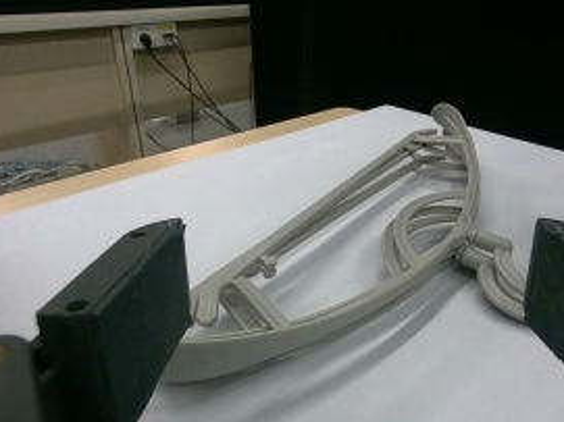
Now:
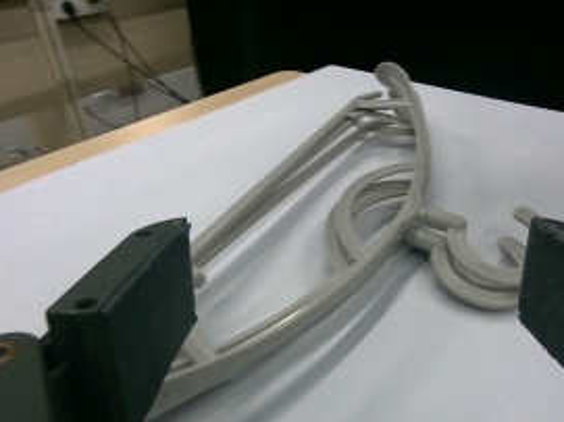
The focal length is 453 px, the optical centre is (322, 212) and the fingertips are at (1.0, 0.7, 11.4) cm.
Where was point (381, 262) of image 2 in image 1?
[432, 275]
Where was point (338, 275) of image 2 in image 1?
[393, 278]
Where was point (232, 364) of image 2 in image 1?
[304, 335]
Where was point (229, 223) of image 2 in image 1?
[296, 229]
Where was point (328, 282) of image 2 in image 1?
[383, 284]
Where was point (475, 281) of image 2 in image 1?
[519, 298]
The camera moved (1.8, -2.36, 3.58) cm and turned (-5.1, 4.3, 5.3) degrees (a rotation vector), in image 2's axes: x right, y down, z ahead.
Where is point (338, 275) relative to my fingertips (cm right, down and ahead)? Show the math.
Same point in image 1: (393, 278)
Lens distortion: small
With the camera's turn undone = (393, 278) rotated by (5.1, -4.3, -5.3) degrees = (362, 232)
Disparity in y = 232 - 275 = -43 px
Pixels from centre = 232 - 212 = 20 px
Depth = (focal length × move down - pixels from centre × move ahead) / disparity = (453 × (-2.36) - 20 × 3.58) / (-43) = (-1069.08 - 71.6) / (-43) = -1140.68 / (-43) = 26.5 cm
Right of the camera = (x - centre x) × depth / focal length = (338 - 322) × 26.5 / 453 = 0.9 cm
Down from the camera = (y - centre y) × depth / focal length = (275 - 212) × 26.5 / 453 = 3.7 cm
Offset = (right, down, depth) - fingertips = (0.9, 3.7, 26.5) - (1.0, 0.7, 11.4) = (-0.1, 3.0, 15.1) cm
Between the fingers? no
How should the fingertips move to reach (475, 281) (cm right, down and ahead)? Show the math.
Same point in image 1: (519, 298)
Lens distortion: small
With the camera's turn undone = (519, 298) rotated by (5.1, -4.3, -5.3) degrees = (483, 239)
Disparity in y = 239 - 281 = -42 px
Pixels from centre = 239 - 212 = 27 px
Depth = (focal length × move down - pixels from centre × move ahead) / disparity = (453 × (-2.36) - 27 × 3.58) / (-42) = (-1069.08 - 96.66) / (-42) = -1165.74 / (-42) = 27.8 cm
Right of the camera = (x - centre x) × depth / focal length = (475 - 322) × 27.8 / 453 = 9.4 cm
Down from the camera = (y - centre y) × depth / focal length = (281 - 212) × 27.8 / 453 = 4.2 cm
Offset = (right, down, depth) - fingertips = (9.4, 4.2, 27.8) - (1.0, 0.7, 11.4) = (8.4, 3.5, 16.4) cm
Between the fingers? no
